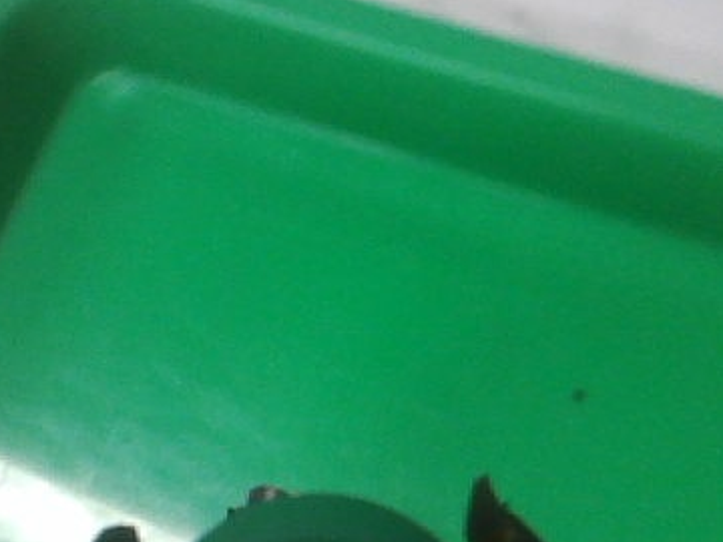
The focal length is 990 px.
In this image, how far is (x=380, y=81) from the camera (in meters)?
0.234

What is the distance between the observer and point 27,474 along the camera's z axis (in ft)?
0.712

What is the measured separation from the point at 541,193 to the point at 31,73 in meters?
0.128

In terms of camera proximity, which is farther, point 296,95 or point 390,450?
point 296,95

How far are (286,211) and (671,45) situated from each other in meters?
0.110

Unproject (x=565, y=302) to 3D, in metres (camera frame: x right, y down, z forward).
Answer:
(0.048, 0.007, 0.237)

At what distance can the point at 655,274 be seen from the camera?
0.241 meters

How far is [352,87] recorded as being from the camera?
238 mm

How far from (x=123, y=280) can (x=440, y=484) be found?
0.090 metres

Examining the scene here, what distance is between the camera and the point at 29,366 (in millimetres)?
227

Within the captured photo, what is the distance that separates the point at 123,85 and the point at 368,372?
9.9 cm

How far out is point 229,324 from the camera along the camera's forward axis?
23.3 centimetres

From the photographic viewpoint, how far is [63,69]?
0.815ft

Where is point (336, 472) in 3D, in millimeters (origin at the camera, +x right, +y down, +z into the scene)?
(-6, 45, 221)

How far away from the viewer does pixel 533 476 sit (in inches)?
8.71

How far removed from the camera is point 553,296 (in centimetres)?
23.8

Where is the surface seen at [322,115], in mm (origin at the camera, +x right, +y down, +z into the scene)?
(-10, -39, 249)

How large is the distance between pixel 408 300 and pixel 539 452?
1.82 inches

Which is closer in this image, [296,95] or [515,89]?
[515,89]

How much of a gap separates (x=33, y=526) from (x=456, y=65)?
140 millimetres

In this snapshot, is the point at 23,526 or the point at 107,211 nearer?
the point at 23,526
